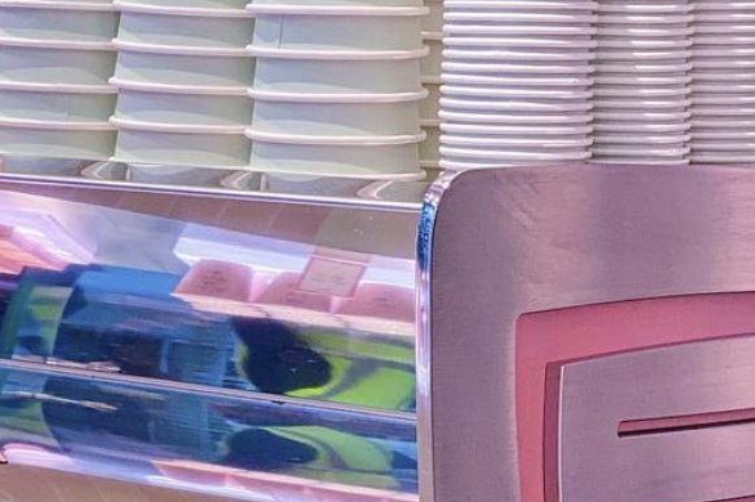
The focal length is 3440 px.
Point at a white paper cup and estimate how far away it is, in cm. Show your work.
Position in the image: (336, 156)
Edge pixels: (250, 156), (418, 157)
Apparent span = √((418 − 250)² + (157 − 156)²) = 168 px
Actual span ≈ 9.0 cm
Depth = focal length × actual span ÷ apparent span = 3440 × 9.0 ÷ 168 = 184.3 cm
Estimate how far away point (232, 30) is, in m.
1.877
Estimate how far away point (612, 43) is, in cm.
179.9
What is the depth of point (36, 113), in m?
1.931
